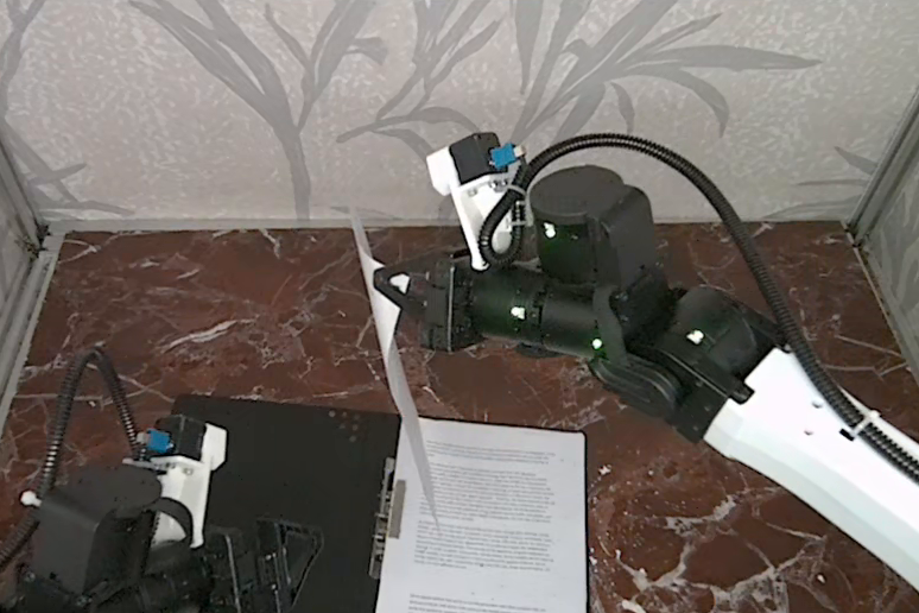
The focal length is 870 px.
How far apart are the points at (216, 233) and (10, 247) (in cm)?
29.0
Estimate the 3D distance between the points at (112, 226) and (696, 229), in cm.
83.6
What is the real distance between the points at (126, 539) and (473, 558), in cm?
47.6
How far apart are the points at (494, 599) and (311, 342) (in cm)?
39.8
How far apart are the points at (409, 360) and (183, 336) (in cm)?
29.2
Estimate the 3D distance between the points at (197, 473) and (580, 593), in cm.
45.4
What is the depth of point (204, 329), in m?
1.127
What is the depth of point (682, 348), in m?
0.506
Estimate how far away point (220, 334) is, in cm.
112.4
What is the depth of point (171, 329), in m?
1.128
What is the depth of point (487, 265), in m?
0.604
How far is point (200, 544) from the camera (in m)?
0.624
